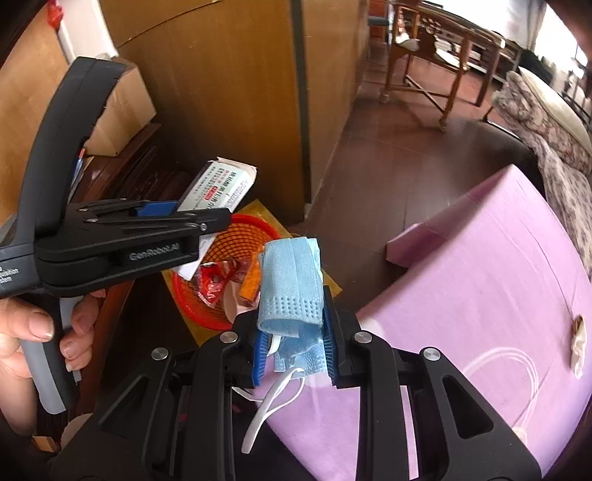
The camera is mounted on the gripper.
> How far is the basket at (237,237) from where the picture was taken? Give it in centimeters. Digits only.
46.0
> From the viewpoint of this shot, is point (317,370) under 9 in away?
yes
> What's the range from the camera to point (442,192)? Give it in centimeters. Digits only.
83.6
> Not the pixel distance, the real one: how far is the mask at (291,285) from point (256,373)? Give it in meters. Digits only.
0.043
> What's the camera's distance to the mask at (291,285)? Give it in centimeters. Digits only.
10.0
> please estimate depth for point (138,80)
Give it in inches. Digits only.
15.4
